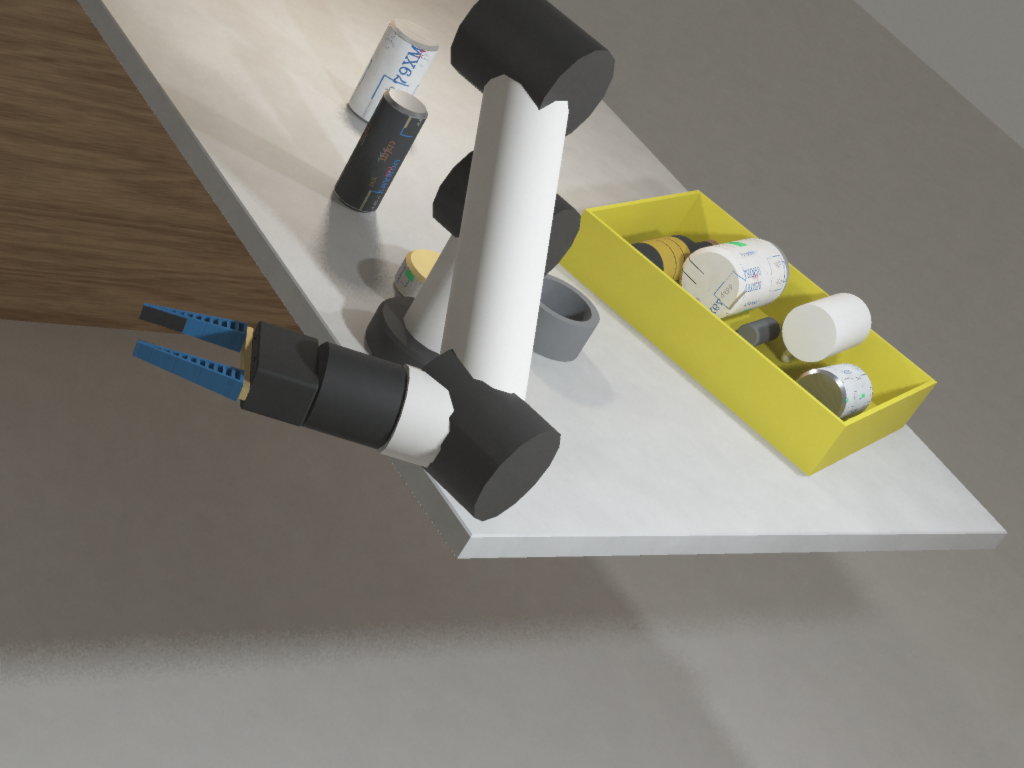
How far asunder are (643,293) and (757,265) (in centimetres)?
18.1

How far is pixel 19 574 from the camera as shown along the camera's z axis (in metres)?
2.347

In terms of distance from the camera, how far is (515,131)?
1.522 m

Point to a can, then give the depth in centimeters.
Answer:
(839, 388), 209.7 centimeters

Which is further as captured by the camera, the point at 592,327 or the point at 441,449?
the point at 592,327

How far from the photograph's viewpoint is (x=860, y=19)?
291.20 inches

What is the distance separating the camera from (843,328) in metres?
2.202

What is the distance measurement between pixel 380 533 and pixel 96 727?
71.1 centimetres

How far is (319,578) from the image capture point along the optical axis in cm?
265.3

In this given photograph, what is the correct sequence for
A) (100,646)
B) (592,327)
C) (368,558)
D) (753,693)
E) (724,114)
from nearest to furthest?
(592,327)
(100,646)
(368,558)
(753,693)
(724,114)

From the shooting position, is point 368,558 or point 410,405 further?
point 368,558

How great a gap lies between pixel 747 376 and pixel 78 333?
3.983ft

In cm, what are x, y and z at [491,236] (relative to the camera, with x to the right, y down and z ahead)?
(-1.7, -12.0, 149.7)

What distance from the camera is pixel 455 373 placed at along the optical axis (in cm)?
146.1

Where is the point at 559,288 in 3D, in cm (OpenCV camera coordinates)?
(5.2, -10.5, 202.5)

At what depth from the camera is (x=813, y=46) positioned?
6.650 metres

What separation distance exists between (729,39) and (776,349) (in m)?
4.026

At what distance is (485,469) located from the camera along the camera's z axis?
1.428 m
